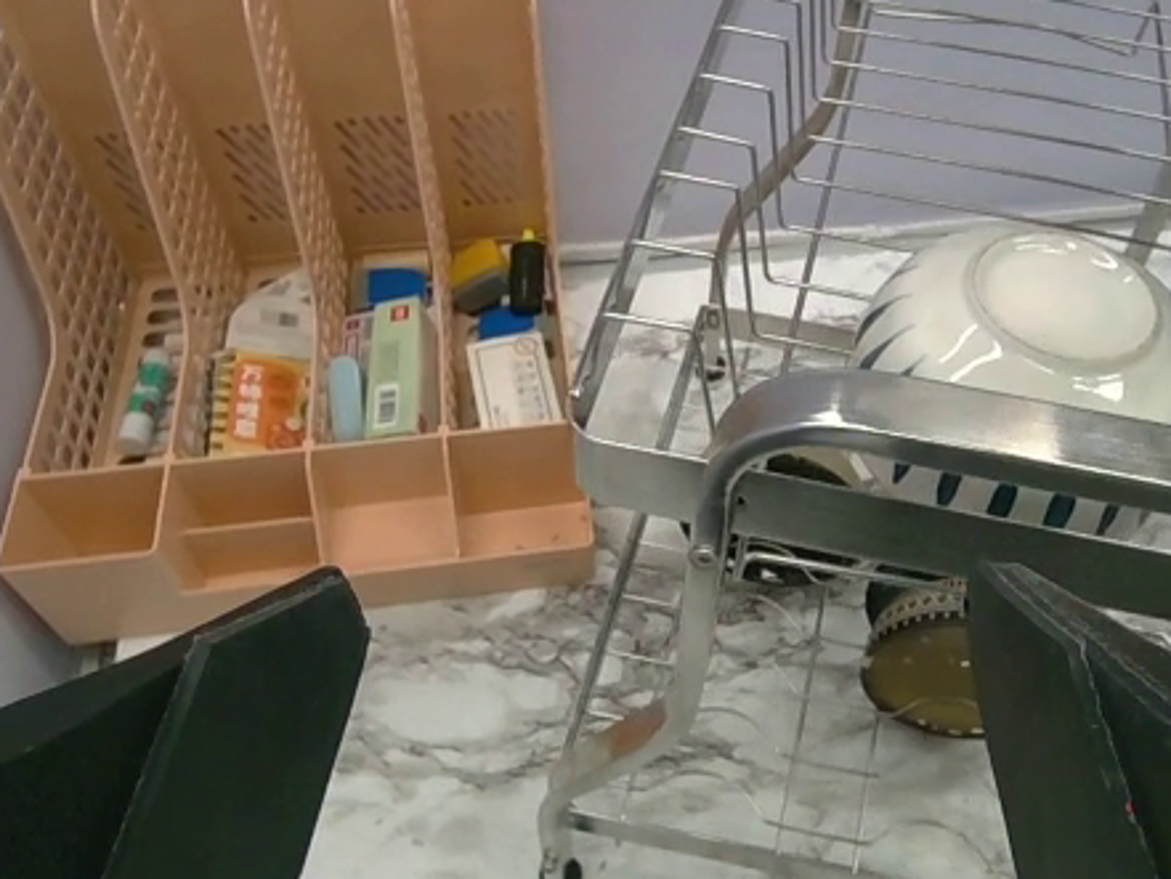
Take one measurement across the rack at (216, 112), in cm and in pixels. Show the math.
Real size ≈ 36.1 cm
Opposite edges: (39, 288), (554, 231)
Size in pixels = √((554 − 39)² + (288 − 231)²) = 518 px
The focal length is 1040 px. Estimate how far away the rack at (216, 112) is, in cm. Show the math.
Distance from the camera = focal length × real size ÷ size in pixels = 1040 × 36.1 ÷ 518 = 72.5 cm
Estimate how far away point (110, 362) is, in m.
0.725
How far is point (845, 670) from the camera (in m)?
0.647
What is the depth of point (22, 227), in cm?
62.7
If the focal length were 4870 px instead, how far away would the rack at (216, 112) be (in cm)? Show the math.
Distance from the camera = focal length × real size ÷ size in pixels = 4870 × 36.1 ÷ 518 = 339.4 cm
